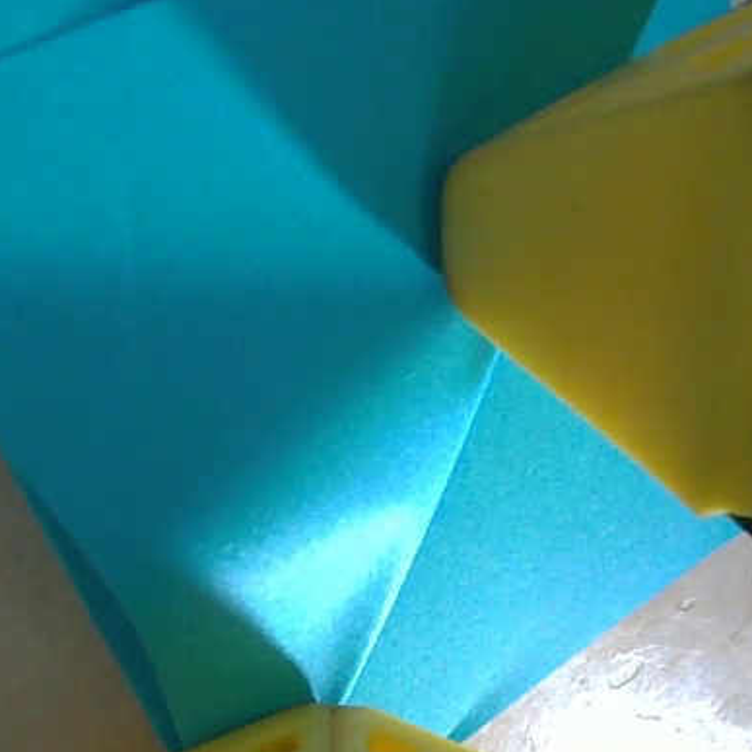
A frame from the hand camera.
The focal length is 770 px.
The gap between the jaw tips and the paper at (201, 366) is about 5.1 cm.
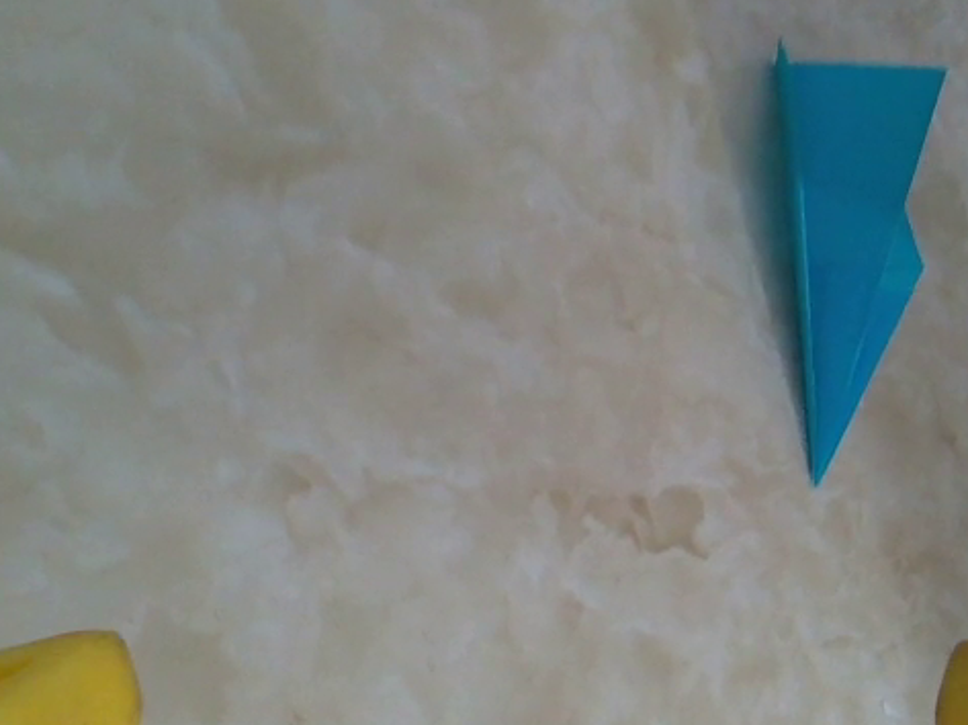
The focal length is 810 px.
The gap between the jaw tips and the plane at (848, 275) is about 31.7 cm.
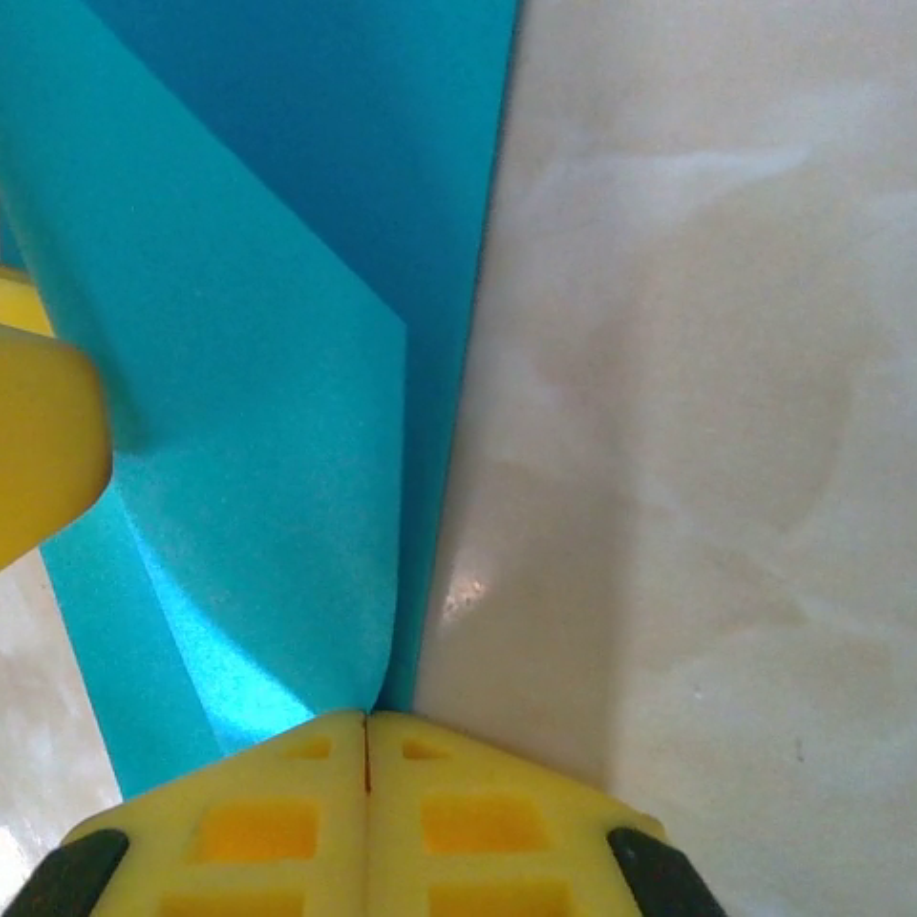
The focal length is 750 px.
The gap between the jaw tips and the paper at (283, 440) is about 4.0 cm.
